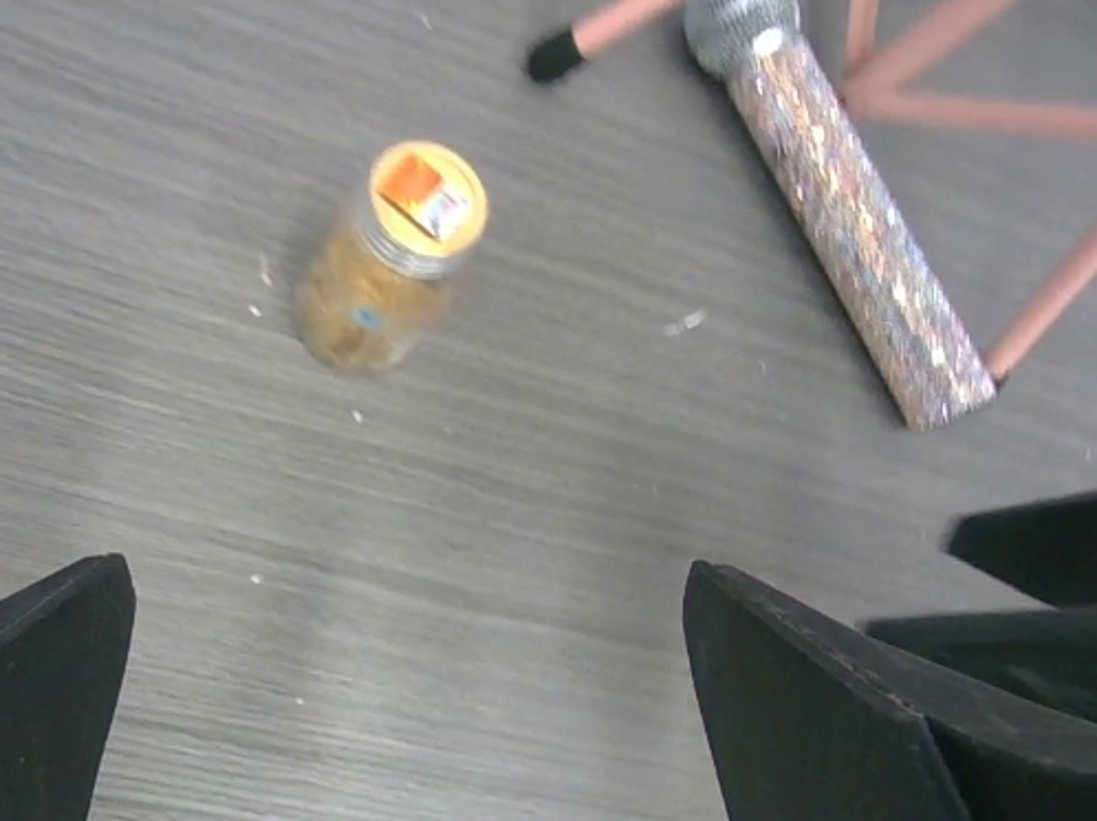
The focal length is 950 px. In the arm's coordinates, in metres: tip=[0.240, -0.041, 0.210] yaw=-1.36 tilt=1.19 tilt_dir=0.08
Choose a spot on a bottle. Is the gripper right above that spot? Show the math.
Bottle: at (413, 214)
Where the gripper would land: (234, 679)
Error right in the image ≈ 0.032 m
Error up in the image ≈ 0.129 m
Image right, in the arm's axes = (cos(yaw), sin(yaw)) = (cos(-1.36), sin(-1.36)) = (0.209, -0.978)
Image up, in the arm's axes = (-sin(yaw), cos(yaw)) = (0.978, 0.209)
Move = error right * image right + error up * image up = 0.032 * (0.209, -0.978) + 0.129 * (0.978, 0.209) = (0.133, -0.004) m
Goal = tip + move = (0.240, -0.041) + (0.133, -0.004) = (0.373, -0.045) m
Distance to move = sqrt(0.133^2 + (-0.004)^2) = 0.133 m
Lined up (within 0.02 m)? 0.133 >= 0.02, so no
